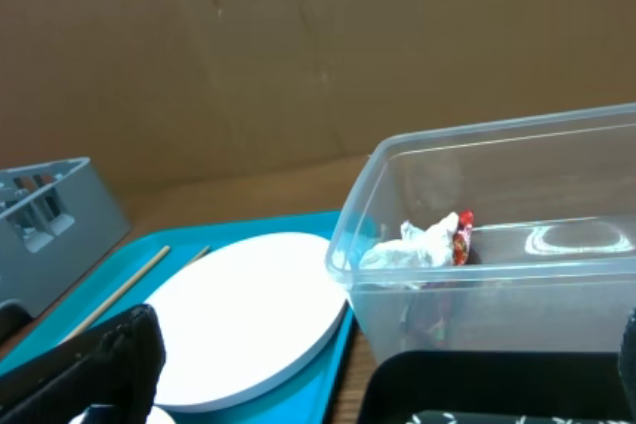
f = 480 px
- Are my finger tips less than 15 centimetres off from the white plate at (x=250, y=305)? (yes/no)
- no
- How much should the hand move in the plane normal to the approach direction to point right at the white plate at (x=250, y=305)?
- 11.9 centimetres left, 21.2 centimetres down
